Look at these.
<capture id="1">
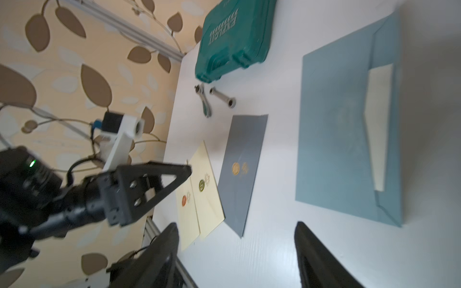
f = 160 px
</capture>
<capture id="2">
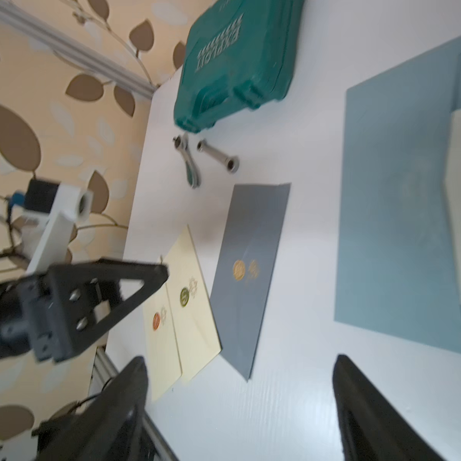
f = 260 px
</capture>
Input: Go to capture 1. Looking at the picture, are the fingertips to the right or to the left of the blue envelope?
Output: left
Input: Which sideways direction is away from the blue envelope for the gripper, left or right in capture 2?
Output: left
